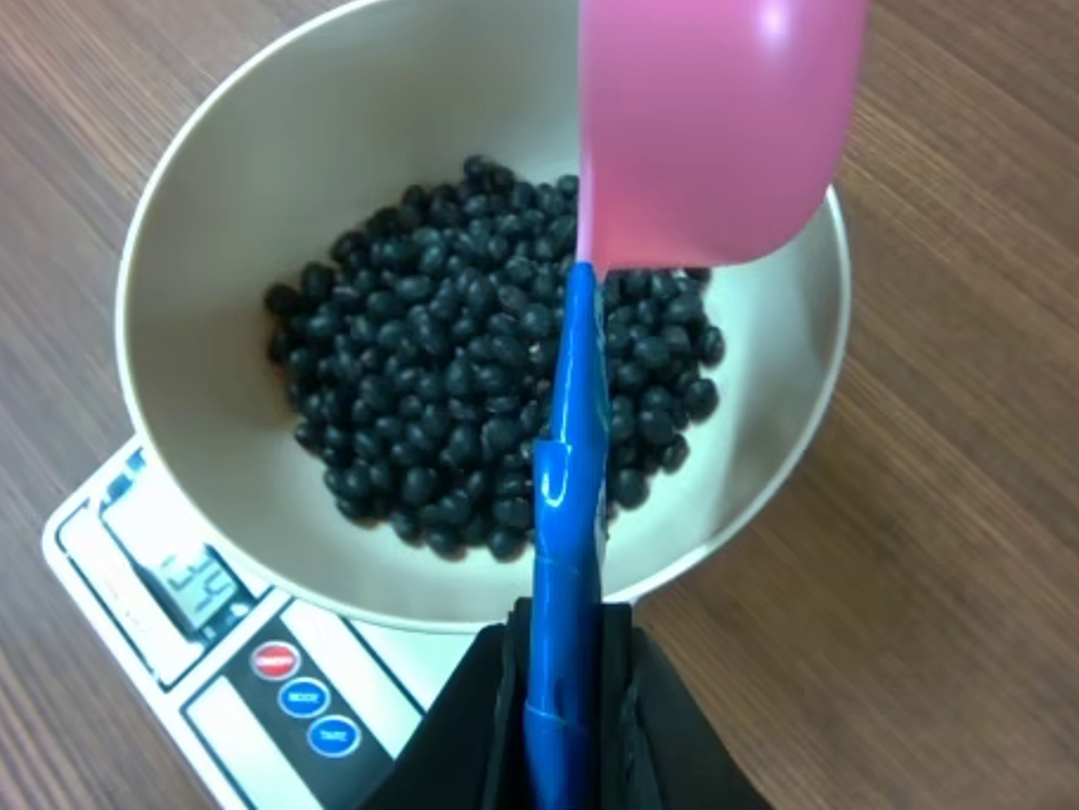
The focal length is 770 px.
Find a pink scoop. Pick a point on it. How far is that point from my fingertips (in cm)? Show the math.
Where the fingertips would meet: pixel (567, 664), depth ≈ 9.5 cm
Pink scoop: pixel (722, 36), depth ≈ 9.8 cm
Forward = object depth − fingertip depth = 9.8 − 9.5 = 0.3 cm
Right of the fingertips ≈ 2.0 cm
Down from the fingertips ≈ -7.9 cm
Distance = √(forward² + right² + down²) = √(0.3² + 2.0² + (-7.9)²) = 8.2 cm
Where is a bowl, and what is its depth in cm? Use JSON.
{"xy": [422, 79], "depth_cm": 22.5}
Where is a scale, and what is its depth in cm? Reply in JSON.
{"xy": [289, 690], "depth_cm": 22.5}
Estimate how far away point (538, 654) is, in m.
0.077
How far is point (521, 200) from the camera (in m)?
0.244
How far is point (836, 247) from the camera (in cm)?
17.2
